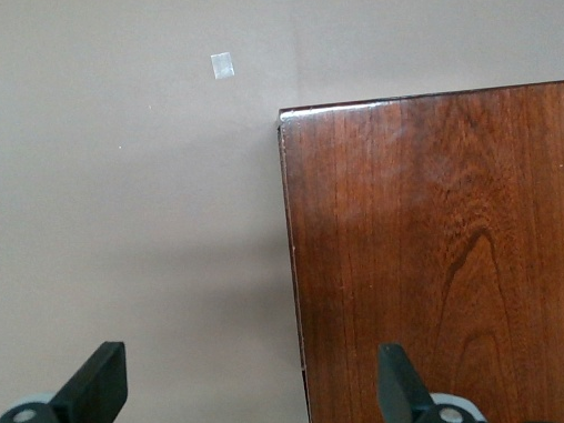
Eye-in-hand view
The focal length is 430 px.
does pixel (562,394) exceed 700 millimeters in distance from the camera no
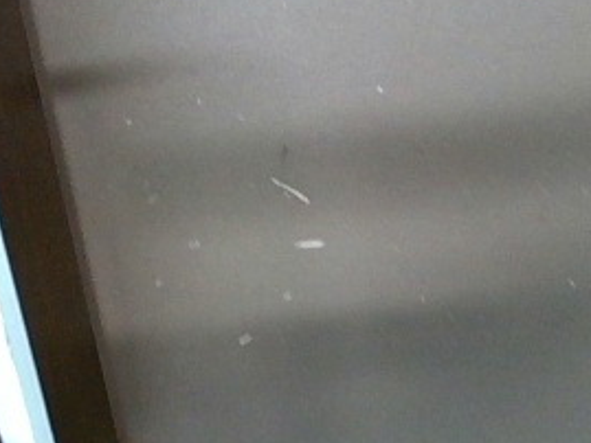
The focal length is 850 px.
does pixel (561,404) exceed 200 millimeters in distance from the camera yes
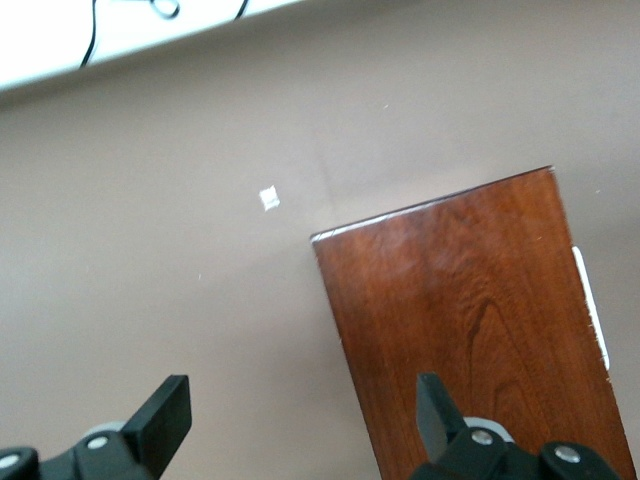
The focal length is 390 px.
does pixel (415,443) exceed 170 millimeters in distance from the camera yes
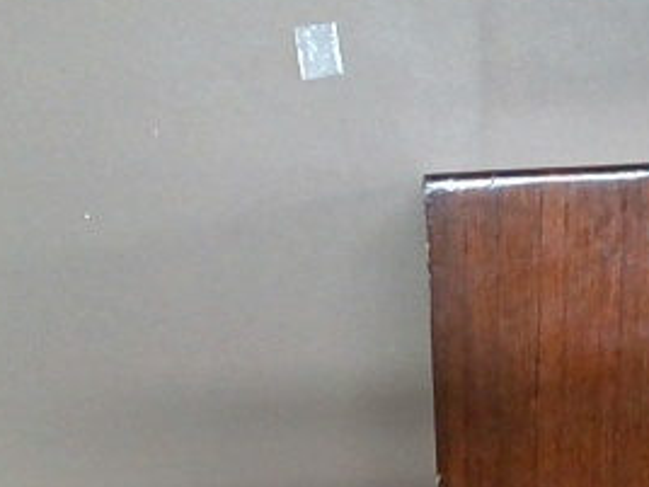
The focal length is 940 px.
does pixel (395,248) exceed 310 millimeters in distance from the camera yes
